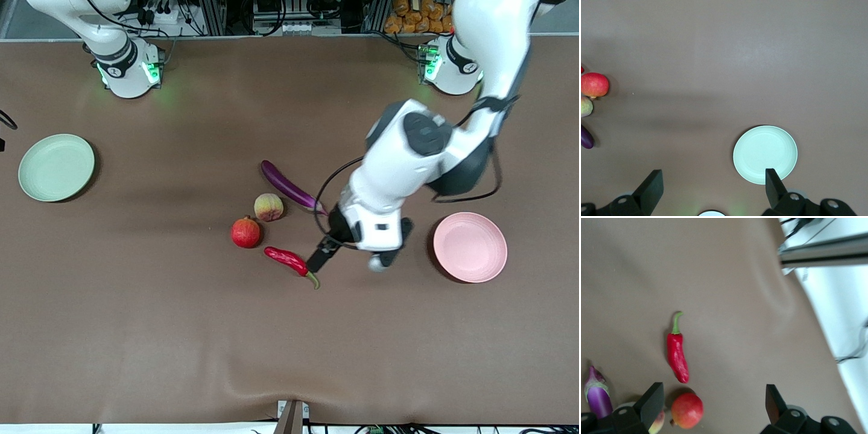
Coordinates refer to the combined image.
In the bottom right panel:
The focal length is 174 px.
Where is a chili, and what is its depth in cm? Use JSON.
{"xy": [678, 356], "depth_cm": 38.5}
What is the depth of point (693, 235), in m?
0.364
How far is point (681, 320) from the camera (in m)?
0.403
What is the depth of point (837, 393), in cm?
71.0
